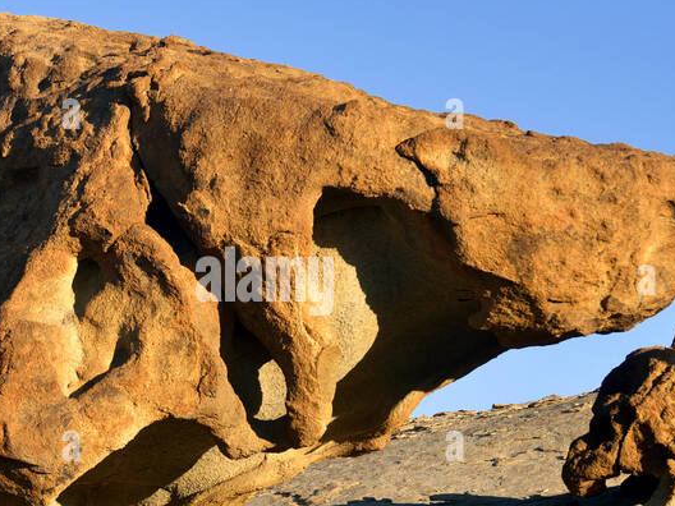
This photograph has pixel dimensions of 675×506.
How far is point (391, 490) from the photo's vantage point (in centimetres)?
1447

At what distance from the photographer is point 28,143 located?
854 centimetres

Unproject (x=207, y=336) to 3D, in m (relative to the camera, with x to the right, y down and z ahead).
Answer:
(-0.71, 0.46, 7.82)

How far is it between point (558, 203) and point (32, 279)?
114 inches

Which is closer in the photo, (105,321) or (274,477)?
(105,321)

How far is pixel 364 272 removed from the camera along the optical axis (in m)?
8.20

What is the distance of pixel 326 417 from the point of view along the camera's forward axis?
8223mm

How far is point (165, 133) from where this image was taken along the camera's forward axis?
7.99 metres

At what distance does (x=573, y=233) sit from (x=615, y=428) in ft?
7.76

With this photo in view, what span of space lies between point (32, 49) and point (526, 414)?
426 inches

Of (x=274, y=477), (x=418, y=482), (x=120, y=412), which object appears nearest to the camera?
(x=120, y=412)

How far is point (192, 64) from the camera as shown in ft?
27.9

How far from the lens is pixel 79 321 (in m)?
8.02

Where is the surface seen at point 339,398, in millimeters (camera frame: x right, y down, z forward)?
(11, 886, 8763)

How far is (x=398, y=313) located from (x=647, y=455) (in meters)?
2.27

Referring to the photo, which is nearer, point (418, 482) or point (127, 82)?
point (127, 82)

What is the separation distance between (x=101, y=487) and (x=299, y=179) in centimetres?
257

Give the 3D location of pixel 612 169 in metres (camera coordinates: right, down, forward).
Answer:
(1.46, -0.44, 7.77)

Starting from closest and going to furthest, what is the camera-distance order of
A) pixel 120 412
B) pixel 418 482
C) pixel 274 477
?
1. pixel 120 412
2. pixel 274 477
3. pixel 418 482

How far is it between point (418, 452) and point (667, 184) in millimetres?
9064

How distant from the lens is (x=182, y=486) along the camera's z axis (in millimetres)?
9230

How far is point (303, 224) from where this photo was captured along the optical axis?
7.69 metres

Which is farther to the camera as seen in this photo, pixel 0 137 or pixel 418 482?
pixel 418 482
